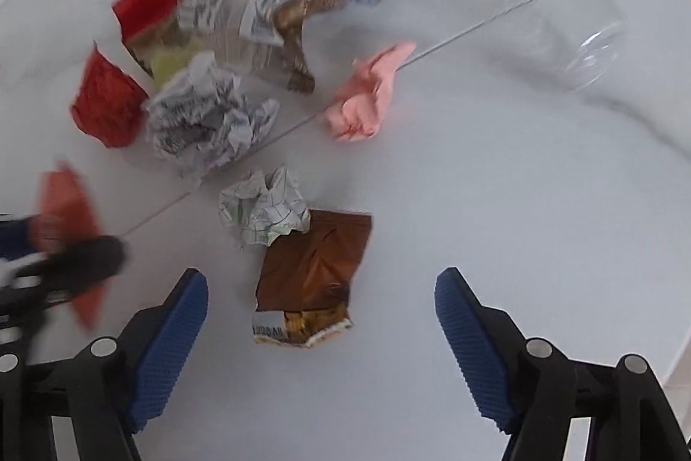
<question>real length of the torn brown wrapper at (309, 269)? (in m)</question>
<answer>Maybe 0.061 metres.</answer>
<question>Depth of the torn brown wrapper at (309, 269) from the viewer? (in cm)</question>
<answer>About 15.4 centimetres from the camera.</answer>
